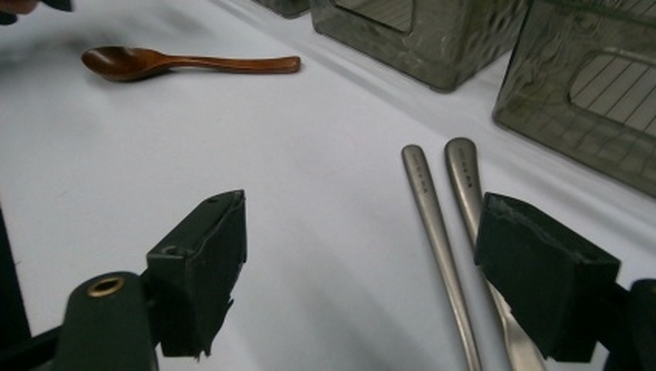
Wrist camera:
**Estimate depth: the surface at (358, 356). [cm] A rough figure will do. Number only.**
13

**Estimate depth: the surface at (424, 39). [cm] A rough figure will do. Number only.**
22

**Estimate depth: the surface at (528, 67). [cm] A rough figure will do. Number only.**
18

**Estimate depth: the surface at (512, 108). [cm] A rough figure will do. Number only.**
19

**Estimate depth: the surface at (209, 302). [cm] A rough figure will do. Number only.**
7

